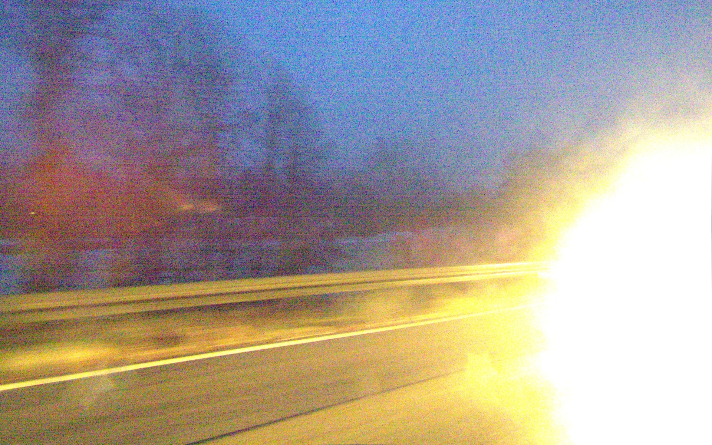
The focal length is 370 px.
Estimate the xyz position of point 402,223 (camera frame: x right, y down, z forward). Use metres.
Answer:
(3.80, -0.15, 31.85)

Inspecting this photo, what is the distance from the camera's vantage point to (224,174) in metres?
22.4

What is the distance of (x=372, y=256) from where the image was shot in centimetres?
4040

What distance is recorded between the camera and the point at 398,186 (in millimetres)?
31490

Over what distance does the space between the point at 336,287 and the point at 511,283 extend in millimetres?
5060

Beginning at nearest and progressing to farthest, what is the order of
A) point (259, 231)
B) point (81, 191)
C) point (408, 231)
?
point (81, 191) → point (259, 231) → point (408, 231)

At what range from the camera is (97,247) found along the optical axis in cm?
1969

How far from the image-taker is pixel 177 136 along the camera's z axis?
23944mm

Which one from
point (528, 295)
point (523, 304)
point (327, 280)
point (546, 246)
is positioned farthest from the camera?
point (546, 246)

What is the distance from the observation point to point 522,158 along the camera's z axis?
50.5m

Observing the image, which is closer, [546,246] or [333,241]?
[546,246]

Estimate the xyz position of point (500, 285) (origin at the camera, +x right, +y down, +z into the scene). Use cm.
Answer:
(353, 144, 912)

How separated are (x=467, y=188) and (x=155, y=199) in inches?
1639

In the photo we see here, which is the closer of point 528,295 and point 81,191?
point 528,295

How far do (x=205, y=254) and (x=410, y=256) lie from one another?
1715 cm

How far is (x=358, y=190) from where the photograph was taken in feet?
105

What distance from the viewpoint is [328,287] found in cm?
563

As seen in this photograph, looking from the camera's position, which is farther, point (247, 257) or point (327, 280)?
point (247, 257)

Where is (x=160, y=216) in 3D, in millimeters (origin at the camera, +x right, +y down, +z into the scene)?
(-12632, -515, 23289)

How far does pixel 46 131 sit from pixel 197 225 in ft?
28.6

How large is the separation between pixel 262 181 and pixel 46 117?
1383 cm

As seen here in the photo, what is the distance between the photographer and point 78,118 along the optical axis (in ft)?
51.9

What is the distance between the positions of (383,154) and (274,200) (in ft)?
34.2
